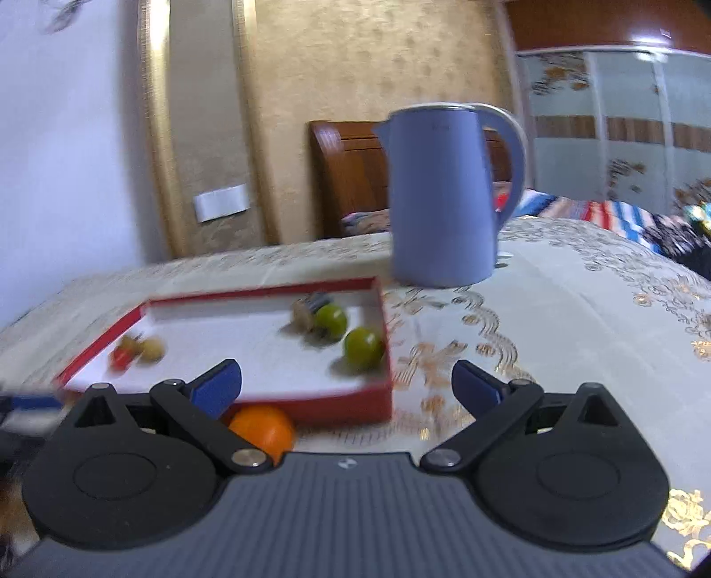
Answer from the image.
**Suppose you list the objects from nearest to farthest relative to the camera. Is the green tomato at (364, 348) listed later than the blue kettle?**
no

**Is it a mistake to try to cover the blue kettle with a cloth cut exactly to the outline of the green tomato at (364, 348)?**
yes

**With only the camera's flash as light, would the blue kettle receive more flash light than the green tomato at (364, 348)?**
no

**If you convert top-origin pixel y to y-up coordinates using y' = height - y, which has the larger y', the blue kettle or the green tomato at (364, 348)?**
the blue kettle

**Which of the blue kettle or the green tomato at (364, 348) would a wiper moving upward from the image's bottom border reach sooner?**
the green tomato

